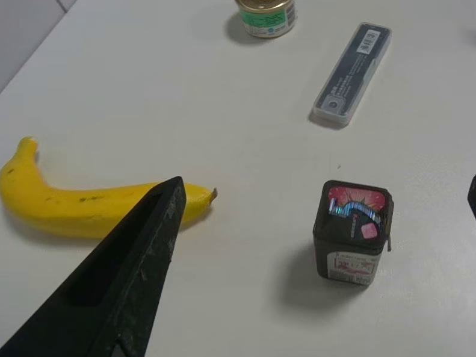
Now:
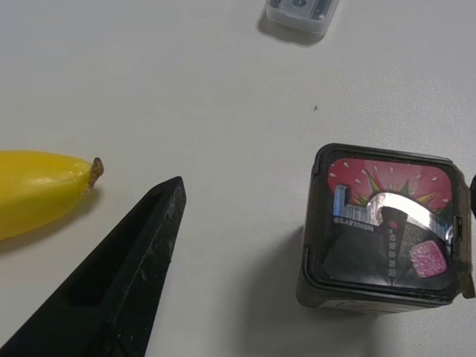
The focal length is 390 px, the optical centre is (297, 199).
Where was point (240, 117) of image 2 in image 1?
[294, 170]
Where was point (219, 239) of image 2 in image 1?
[276, 239]
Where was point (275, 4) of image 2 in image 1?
[318, 106]
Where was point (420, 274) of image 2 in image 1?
[364, 237]
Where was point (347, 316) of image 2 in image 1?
[348, 287]
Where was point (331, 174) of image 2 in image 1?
[330, 193]
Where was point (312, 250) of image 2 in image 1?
[318, 225]
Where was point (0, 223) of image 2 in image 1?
hidden
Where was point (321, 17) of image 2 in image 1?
[345, 114]
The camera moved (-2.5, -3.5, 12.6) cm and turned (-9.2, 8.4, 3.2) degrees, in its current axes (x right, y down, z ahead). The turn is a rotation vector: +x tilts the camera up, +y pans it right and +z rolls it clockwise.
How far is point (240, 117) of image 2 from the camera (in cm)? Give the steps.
In image 1: (294, 170)
Lens distortion: small
Without the rotation = (294, 170) rotated by (9.2, -8.4, -3.2) degrees = (232, 107)
Disparity in y = 107 − 117 = -10 px
Pixels from centre = 107 − 199 = -92 px
Depth = (focal length × move down − pixels from centre × move ahead) ÷ disparity = (390 × (-3.5) − (-92) × 12.6) ÷ (-10) = (-1365 − (-1159.2)) ÷ (-10) = -205.8 ÷ (-10) = 20.6 cm
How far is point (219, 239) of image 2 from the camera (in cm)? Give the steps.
In image 1: (276, 239)
Lens distortion: small
Without the rotation = (276, 239) rotated by (9.2, -8.4, -3.2) degrees = (218, 179)
Disparity in y = 179 − 239 = -60 px
Pixels from centre = 179 − 199 = -20 px
Depth = (focal length × move down − pixels from centre × move ahead) ÷ disparity = (390 × (-3.5) − (-20) × 12.6) ÷ (-60) = (-1365 − (-252)) ÷ (-60) = -1113 ÷ (-60) = 18.6 cm
